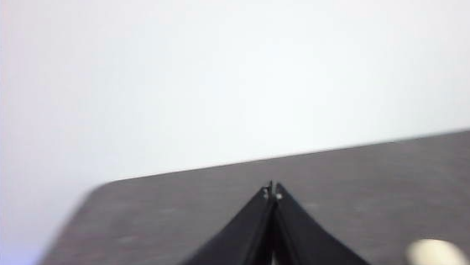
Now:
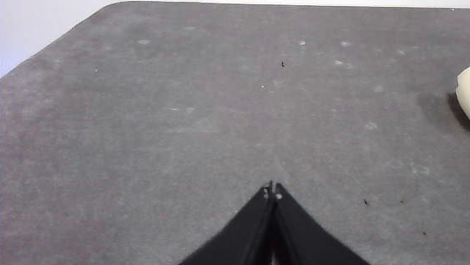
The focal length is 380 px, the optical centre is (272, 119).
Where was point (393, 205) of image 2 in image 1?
out of view
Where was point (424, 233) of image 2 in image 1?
out of view
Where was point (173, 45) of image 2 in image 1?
[144, 243]
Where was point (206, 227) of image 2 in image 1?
out of view
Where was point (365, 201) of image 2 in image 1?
out of view
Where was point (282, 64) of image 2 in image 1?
hidden
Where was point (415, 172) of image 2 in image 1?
out of view
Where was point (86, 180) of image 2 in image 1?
out of view
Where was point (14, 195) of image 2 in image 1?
out of view
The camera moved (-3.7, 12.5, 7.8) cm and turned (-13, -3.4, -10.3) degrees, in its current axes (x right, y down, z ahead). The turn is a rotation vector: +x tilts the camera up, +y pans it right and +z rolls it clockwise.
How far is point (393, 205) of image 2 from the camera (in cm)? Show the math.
In image 1: out of view, so can't triangulate
Estimated depth ≈ 29.2 cm
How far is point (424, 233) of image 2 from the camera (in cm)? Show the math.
In image 1: out of view, so can't triangulate
Estimated depth ≈ 26.9 cm
